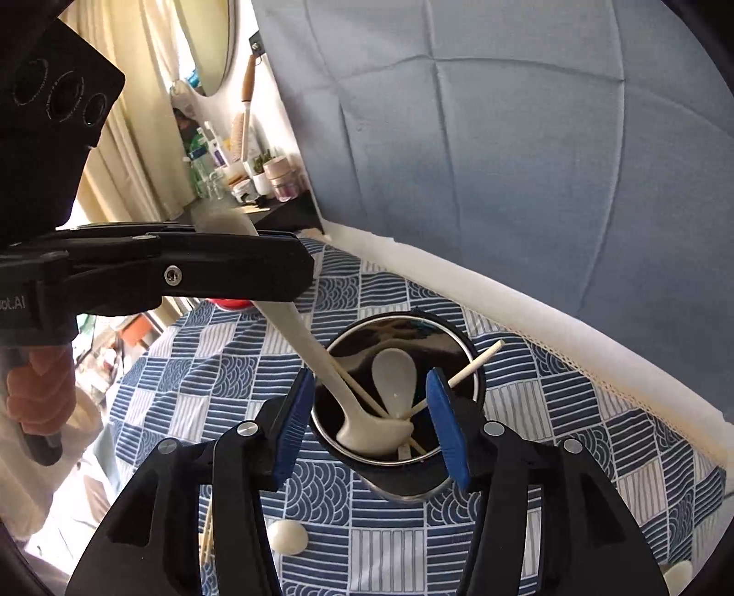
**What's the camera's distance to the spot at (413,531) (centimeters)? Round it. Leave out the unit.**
20

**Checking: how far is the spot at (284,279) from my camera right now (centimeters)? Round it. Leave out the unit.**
8

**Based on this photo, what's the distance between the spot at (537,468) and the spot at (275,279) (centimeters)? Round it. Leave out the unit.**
9

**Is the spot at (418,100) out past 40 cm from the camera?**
nope

